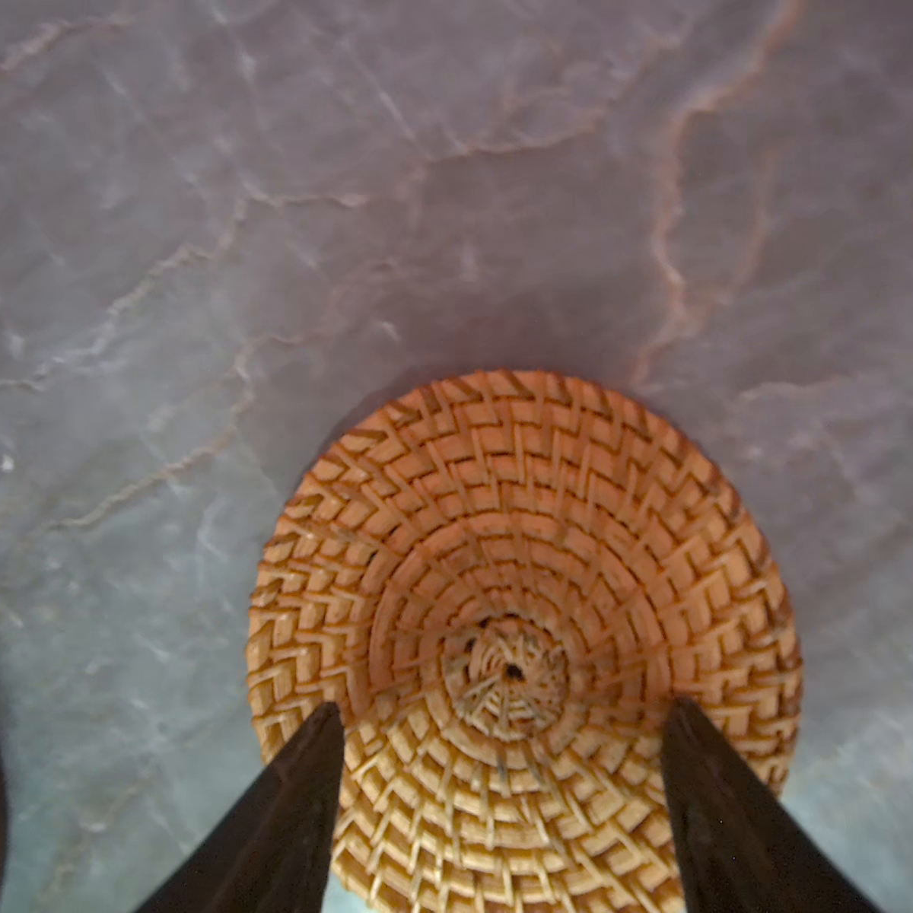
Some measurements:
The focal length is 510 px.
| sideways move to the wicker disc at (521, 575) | 4 mm right |
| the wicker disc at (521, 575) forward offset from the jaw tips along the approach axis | 16 mm |
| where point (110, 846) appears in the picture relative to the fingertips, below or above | below |
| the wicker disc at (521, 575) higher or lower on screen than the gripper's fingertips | higher |
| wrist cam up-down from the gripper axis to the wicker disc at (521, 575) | 23 mm up |
